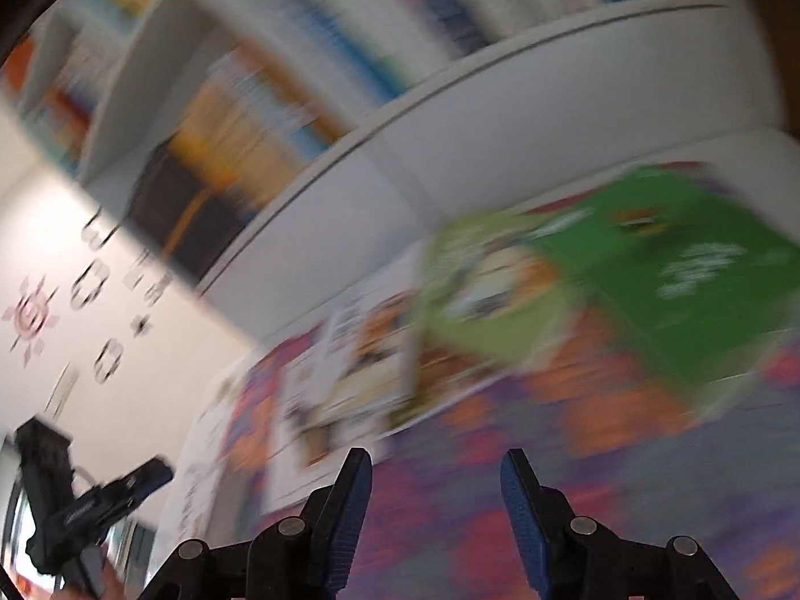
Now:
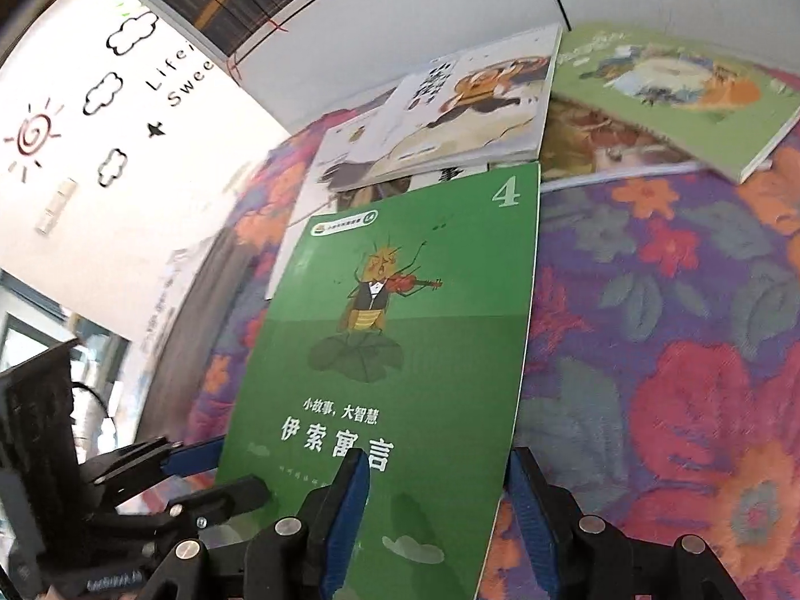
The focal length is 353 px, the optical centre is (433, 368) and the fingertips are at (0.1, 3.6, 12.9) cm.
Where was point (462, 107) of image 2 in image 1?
[368, 355]
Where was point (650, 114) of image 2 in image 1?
[480, 331]
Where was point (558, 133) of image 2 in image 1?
[424, 371]
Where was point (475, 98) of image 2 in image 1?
[375, 345]
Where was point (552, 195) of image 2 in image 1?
[417, 427]
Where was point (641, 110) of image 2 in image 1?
[474, 330]
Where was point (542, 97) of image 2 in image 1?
[412, 342]
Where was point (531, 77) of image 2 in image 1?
[407, 318]
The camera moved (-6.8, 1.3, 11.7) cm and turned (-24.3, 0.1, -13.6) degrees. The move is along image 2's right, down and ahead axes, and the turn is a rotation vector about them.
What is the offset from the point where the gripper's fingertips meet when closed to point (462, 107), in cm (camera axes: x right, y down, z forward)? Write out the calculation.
Match in image 1: (368, 355)
Lens distortion: too large to triangulate
Depth by eye ~ 19.9 cm
Right of the camera ~ 2.1 cm
Down from the camera ~ -18.4 cm
Offset = (right, down, depth) - fingertips = (2.1, -18.4, 19.9) - (0.1, 3.6, 12.9) = (2.0, -22.0, 7.0) cm
Between the fingers? no
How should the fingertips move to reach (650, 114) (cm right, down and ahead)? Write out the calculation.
Match in image 1: (480, 331)
Lens distortion: too large to triangulate
Depth by eye ~ 13.5 cm
Right of the camera ~ 12.6 cm
Down from the camera ~ -14.8 cm
Offset = (right, down, depth) - fingertips = (12.6, -14.8, 13.5) - (0.1, 3.6, 12.9) = (12.5, -18.4, 0.6) cm
Between the fingers? no
